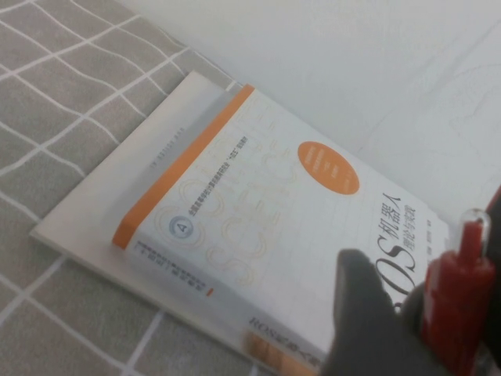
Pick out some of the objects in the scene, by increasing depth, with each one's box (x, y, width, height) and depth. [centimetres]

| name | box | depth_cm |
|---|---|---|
| white book | [31, 72, 218, 284] | 22.5 |
| white and orange book | [113, 85, 335, 286] | 26.3 |

